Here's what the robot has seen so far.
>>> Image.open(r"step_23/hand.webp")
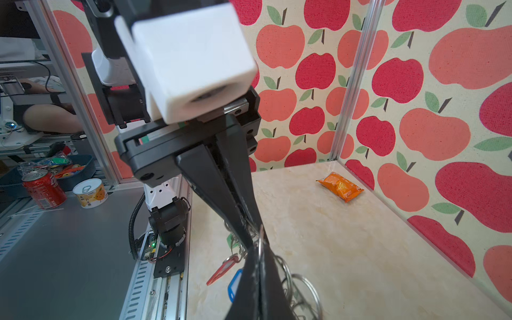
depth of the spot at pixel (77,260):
46.9 centimetres
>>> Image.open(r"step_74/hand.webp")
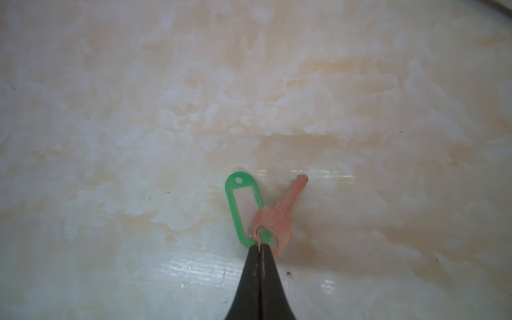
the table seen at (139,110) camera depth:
14.4 centimetres
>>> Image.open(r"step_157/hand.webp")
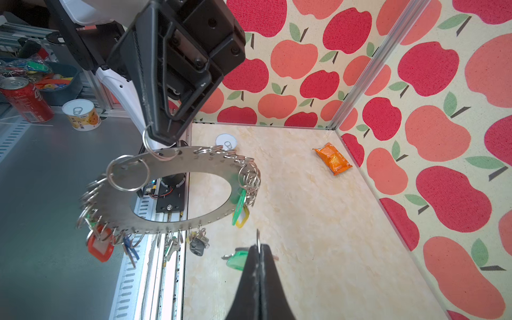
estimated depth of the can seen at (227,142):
62.8 centimetres
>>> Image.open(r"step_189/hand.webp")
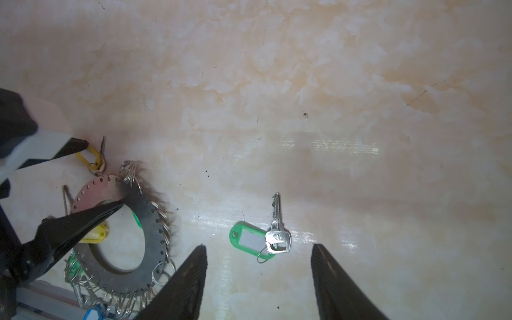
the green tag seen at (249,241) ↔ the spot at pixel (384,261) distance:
11.8 centimetres
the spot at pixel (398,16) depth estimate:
14.7 centimetres
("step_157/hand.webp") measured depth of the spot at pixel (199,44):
14.5 centimetres
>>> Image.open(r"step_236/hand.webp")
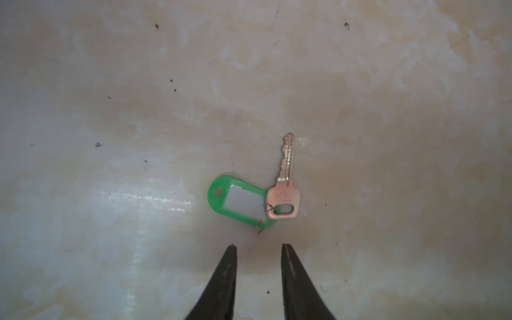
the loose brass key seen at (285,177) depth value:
11.9 centimetres
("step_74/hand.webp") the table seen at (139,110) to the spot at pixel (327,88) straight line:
14.7 centimetres
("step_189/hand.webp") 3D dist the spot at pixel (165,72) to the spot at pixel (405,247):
28.0 centimetres
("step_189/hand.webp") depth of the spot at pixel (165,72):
20.0 centimetres
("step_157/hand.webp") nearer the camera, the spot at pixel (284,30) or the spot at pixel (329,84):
the spot at pixel (284,30)
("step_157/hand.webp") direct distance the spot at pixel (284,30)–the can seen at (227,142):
39.9 centimetres
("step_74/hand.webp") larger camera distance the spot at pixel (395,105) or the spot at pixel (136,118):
the spot at pixel (136,118)
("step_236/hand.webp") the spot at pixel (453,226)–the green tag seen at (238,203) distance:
17.3 centimetres
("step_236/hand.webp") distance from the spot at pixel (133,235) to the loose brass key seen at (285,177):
10.1 centimetres
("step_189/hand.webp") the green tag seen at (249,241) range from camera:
17.9 centimetres
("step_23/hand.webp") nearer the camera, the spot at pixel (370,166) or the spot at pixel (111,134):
the spot at pixel (111,134)
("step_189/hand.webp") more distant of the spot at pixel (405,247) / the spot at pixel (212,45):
the spot at pixel (212,45)
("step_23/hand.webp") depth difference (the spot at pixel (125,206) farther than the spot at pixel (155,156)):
51.5 centimetres
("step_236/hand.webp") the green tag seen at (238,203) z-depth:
11.5 centimetres
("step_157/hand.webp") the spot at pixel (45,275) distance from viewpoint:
36.5 centimetres
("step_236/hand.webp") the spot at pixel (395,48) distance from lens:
12.1 centimetres
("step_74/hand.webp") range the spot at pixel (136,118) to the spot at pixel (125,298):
12.9 centimetres
